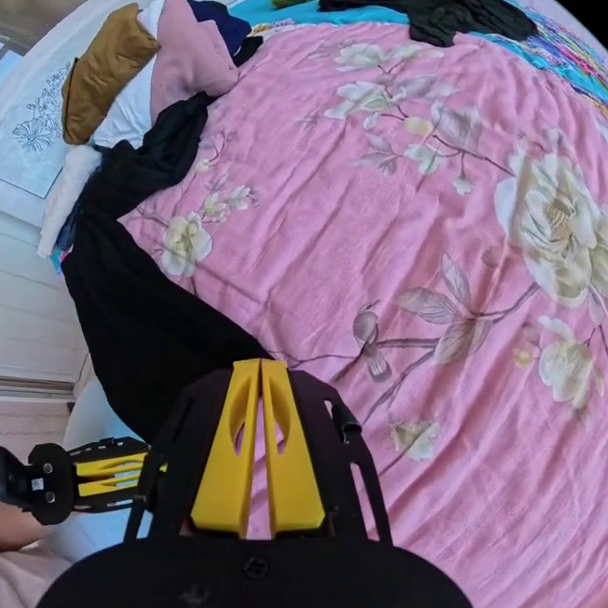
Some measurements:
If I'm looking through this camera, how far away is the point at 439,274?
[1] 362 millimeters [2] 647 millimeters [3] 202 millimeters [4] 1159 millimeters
3
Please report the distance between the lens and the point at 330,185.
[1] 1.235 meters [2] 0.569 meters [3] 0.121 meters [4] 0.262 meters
4
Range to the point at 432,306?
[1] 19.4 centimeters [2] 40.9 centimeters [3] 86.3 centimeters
1
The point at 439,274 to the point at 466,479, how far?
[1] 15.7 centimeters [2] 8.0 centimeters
1
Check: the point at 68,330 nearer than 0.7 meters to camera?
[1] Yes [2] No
2
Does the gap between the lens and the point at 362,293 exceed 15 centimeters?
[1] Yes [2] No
1
